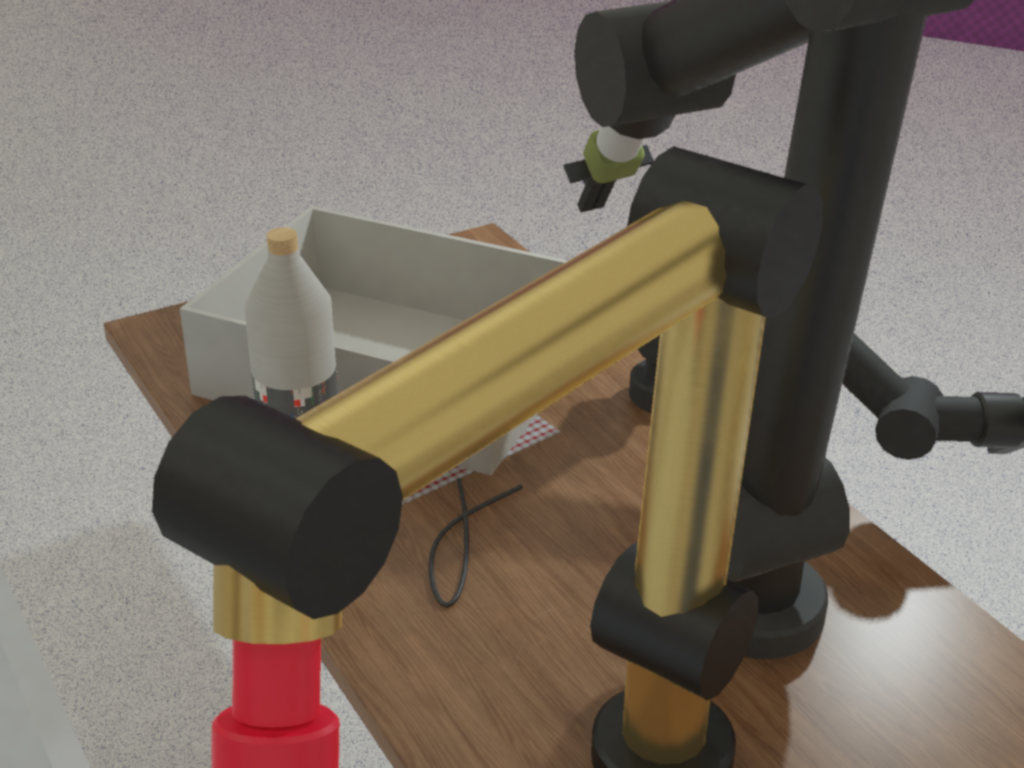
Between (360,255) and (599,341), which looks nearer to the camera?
(599,341)

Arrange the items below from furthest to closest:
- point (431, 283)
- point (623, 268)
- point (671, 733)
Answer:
point (431, 283), point (671, 733), point (623, 268)

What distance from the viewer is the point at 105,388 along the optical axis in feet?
9.723

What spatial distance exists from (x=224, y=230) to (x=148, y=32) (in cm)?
152.0

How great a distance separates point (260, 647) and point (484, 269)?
109.0cm

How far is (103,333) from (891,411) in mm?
2110

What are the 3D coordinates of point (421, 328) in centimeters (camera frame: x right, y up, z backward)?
(-11.8, 7.2, -187.2)

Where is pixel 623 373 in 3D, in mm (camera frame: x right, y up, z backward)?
(139, 13, -1790)

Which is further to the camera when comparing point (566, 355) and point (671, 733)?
point (671, 733)

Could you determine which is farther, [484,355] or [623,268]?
[623,268]

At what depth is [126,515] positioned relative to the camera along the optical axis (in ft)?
8.568

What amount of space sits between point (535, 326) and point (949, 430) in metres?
0.774

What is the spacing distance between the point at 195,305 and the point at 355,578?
0.959m

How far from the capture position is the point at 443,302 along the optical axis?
189.0 cm

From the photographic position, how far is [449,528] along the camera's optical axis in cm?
152.4

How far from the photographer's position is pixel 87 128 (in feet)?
13.431

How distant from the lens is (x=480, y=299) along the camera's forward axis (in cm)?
186.2

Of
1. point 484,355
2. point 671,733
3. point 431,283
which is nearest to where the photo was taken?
point 484,355

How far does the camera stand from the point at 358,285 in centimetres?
193.5

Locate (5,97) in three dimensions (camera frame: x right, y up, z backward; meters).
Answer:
(-1.512, 0.856, -4.284)

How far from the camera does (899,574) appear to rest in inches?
57.98

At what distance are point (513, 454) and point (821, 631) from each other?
1.386 ft

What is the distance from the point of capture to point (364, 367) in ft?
5.267
